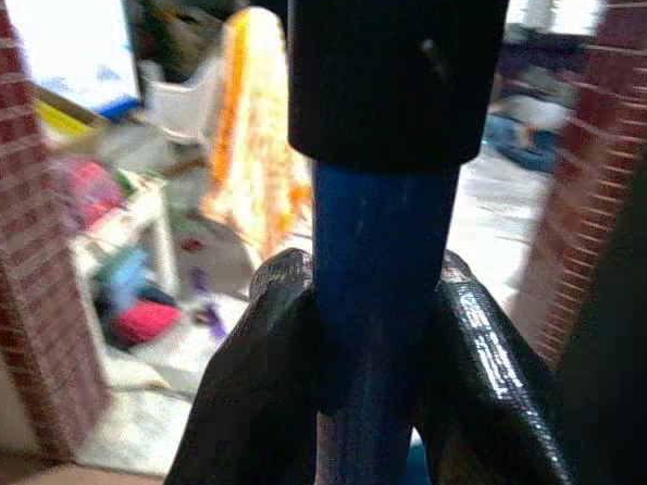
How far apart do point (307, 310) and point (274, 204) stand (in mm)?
1377

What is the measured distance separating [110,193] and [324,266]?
1132 millimetres

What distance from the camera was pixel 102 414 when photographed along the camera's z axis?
1047mm

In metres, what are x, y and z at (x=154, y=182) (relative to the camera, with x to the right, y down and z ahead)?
(-0.484, -0.173, 1.266)

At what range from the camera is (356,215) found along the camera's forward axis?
59 millimetres

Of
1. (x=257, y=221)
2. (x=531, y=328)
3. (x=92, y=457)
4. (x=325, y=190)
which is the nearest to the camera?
(x=325, y=190)

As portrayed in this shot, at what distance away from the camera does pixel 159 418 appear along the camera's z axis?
1.054m

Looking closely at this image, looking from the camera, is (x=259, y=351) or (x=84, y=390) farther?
(x=84, y=390)

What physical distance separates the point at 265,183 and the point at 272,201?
2.80 inches

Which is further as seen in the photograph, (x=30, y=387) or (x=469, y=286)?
(x=30, y=387)

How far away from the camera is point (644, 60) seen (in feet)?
1.726

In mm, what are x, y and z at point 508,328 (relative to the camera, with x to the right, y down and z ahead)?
(28, 13, 66)

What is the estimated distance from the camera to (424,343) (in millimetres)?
71

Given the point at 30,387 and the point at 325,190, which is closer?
the point at 325,190

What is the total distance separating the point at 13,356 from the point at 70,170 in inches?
16.20

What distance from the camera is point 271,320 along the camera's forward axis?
0.066 metres

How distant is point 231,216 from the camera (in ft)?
4.300

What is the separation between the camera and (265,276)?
8.0 centimetres

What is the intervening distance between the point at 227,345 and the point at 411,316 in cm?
2.8

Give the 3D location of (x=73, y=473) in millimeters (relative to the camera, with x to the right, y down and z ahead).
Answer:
(-529, 488, 930)

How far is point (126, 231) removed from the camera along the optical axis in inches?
44.46

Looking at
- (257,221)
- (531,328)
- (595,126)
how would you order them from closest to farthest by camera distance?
(595,126) < (531,328) < (257,221)
